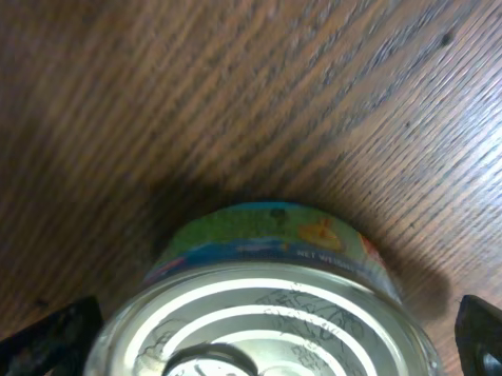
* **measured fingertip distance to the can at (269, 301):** 32 mm
